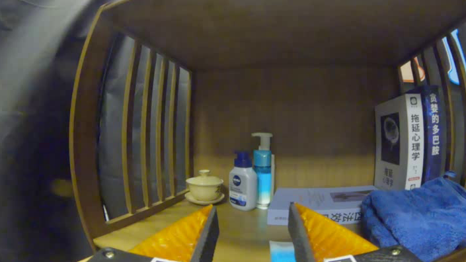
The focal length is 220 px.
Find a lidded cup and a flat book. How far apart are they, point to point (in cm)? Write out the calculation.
Lidded cup: pixel (204, 186), depth ≈ 42.5 cm
Flat book: pixel (320, 202), depth ≈ 37.0 cm
Gap across the image ≈ 22.8 cm
Depth gap = 42.5 - 37.0 = 5.5 cm
Straight-line distance = √(gap across the image² + depth gap²) = √(22.8² + 5.5²) = 23.5 cm
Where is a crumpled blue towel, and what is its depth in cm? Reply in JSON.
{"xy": [426, 219], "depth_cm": 17.6}
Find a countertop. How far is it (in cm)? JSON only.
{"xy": [237, 249], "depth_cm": 25.6}
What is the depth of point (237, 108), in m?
0.551
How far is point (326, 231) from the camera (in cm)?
10.2
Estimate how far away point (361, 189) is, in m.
0.433
